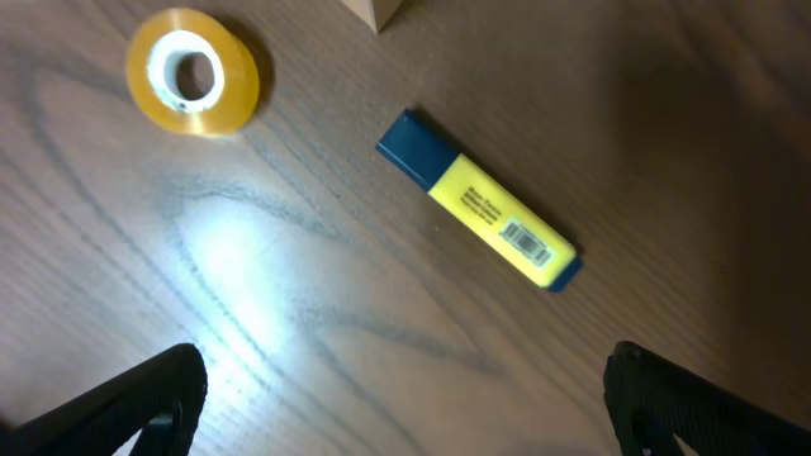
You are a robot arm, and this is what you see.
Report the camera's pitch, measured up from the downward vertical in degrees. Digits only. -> 7
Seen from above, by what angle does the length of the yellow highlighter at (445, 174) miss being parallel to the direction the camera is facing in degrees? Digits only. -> 50
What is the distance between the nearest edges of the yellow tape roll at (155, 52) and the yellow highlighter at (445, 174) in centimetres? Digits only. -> 6.3
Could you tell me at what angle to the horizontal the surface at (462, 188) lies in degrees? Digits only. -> 2
